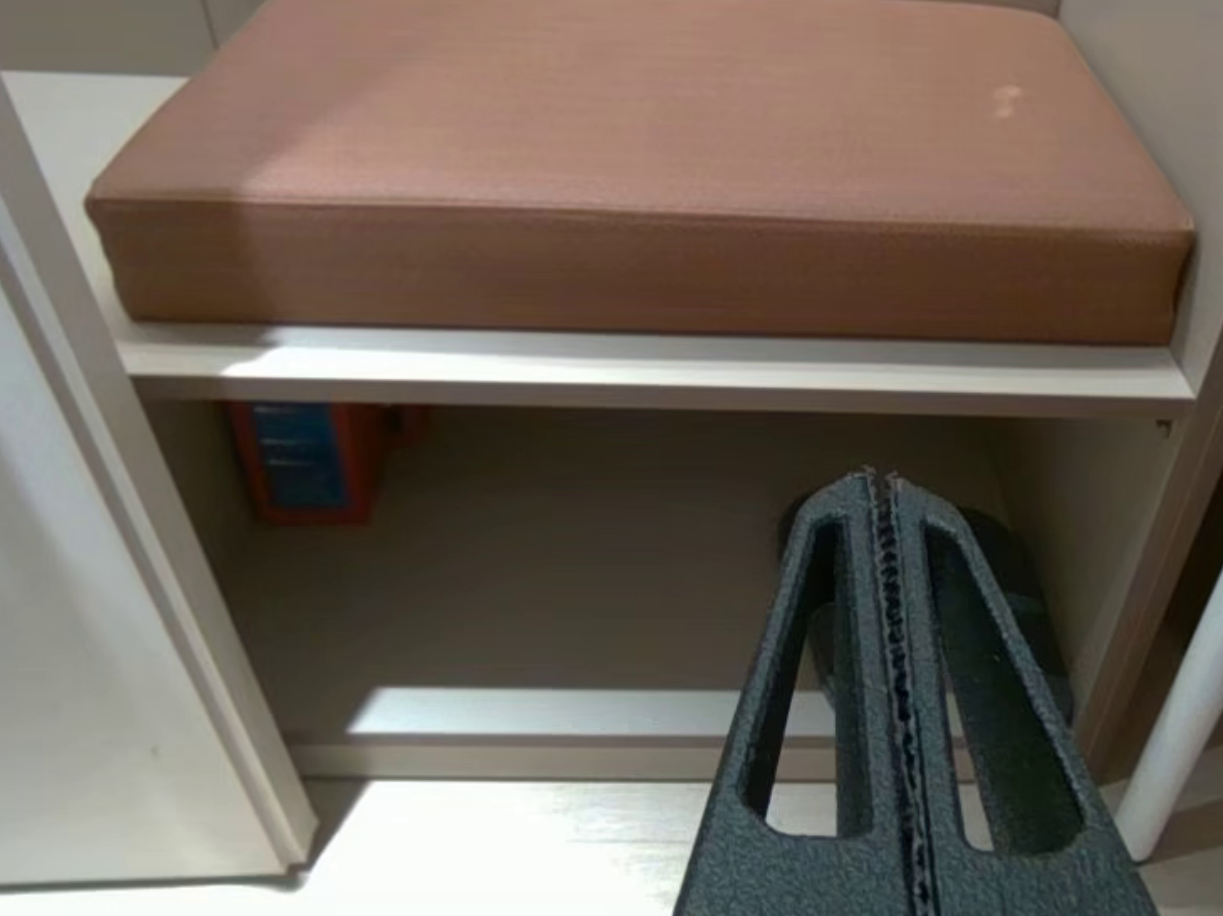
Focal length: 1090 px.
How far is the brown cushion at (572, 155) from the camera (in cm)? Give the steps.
Physical size ≈ 67.7 cm
Edge pixels: (126, 145), (1157, 170)
Apparent size = √((1157 − 126)² + (170 − 145)²) = 1031 px
Depth = focal length × physical size / apparent size = 1090 × 67.7 / 1031 = 71.6 cm
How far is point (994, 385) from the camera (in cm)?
70.3
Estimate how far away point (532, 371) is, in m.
0.695
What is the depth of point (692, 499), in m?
1.145
